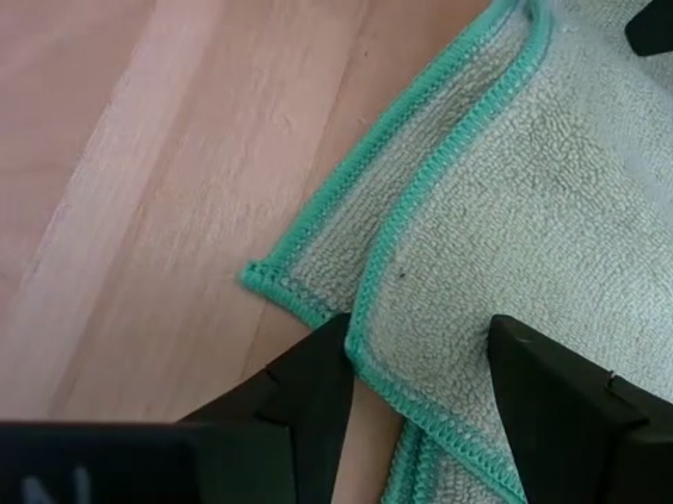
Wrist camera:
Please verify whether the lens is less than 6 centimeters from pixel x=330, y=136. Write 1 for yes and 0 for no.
0
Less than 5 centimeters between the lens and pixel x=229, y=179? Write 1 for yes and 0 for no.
0
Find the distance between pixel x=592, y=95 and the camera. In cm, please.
The depth at pixel x=592, y=95 is 12.5 centimeters.
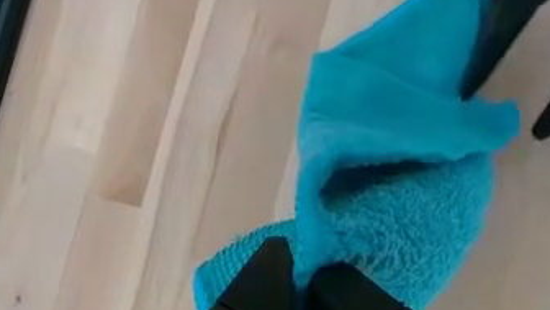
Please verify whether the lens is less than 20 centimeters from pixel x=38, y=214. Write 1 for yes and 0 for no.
0
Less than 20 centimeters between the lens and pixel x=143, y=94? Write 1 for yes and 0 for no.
0
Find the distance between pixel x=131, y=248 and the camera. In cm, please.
The depth at pixel x=131, y=248 is 36.9 centimeters.
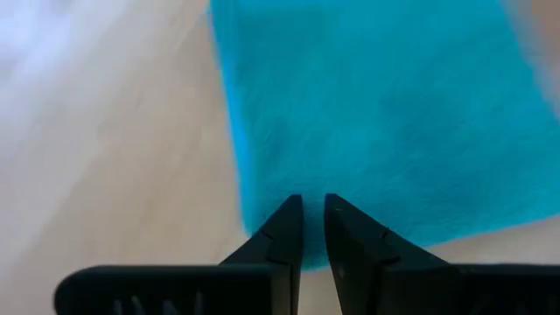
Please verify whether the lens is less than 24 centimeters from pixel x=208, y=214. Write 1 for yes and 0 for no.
1
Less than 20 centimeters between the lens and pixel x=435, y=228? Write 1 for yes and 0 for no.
1
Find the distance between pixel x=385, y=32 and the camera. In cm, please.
The depth at pixel x=385, y=32 is 14.8 centimeters.
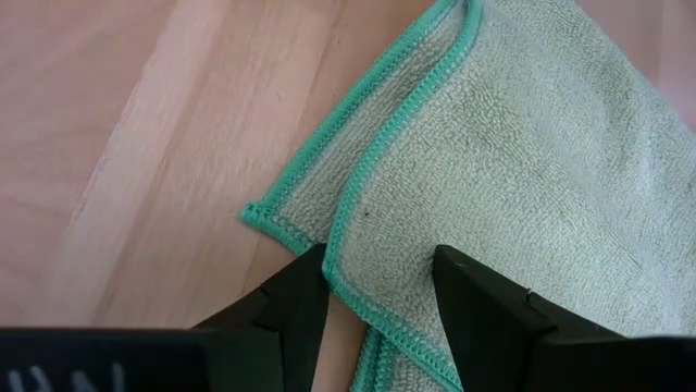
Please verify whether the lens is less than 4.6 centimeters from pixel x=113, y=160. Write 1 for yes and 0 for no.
0
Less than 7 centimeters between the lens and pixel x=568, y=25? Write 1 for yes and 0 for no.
0
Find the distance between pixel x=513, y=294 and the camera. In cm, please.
The depth at pixel x=513, y=294 is 7.0 centimeters.
